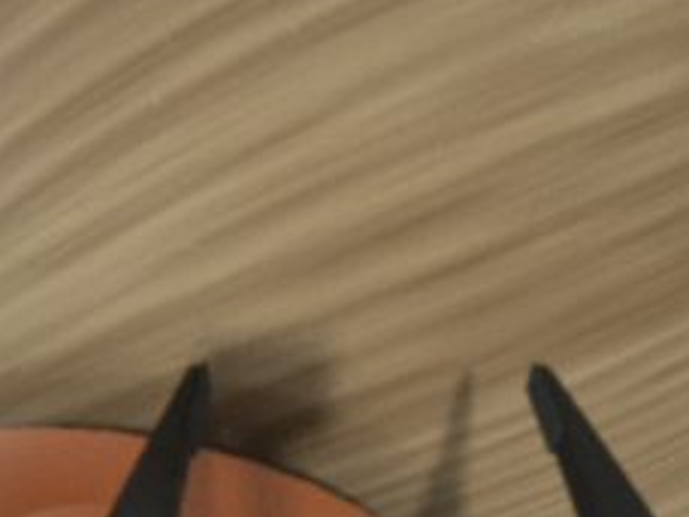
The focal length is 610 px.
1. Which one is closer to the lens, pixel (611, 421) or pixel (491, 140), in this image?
That's pixel (491, 140).
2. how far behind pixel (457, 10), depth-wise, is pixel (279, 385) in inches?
1.8 inches more distance.
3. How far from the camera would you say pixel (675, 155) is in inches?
Roughly 5.3 inches.
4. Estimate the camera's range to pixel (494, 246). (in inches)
I'd say 5.7 inches.
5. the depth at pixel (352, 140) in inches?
It's about 5.1 inches away.
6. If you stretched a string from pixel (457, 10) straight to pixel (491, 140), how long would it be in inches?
They're about 1.2 inches apart.
